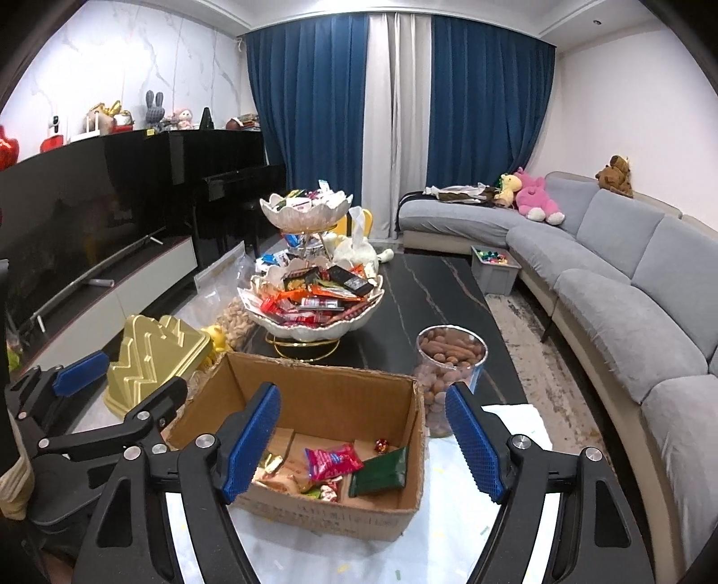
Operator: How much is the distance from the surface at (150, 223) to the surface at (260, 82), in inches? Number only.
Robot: 71
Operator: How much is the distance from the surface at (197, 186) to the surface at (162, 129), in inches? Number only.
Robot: 24
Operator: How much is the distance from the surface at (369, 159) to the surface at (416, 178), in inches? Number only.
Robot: 18
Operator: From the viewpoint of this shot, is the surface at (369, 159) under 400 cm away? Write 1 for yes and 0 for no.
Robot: 1
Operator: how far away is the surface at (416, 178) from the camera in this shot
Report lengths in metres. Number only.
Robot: 2.31
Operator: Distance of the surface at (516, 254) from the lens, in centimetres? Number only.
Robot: 147
